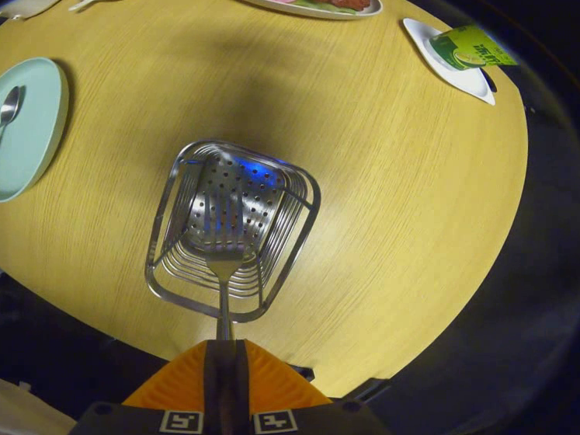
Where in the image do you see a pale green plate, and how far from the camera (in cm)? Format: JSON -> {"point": [32, 141], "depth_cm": 16}
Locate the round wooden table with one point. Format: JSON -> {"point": [394, 211]}
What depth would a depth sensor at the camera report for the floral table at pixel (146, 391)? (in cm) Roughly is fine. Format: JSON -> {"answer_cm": null}
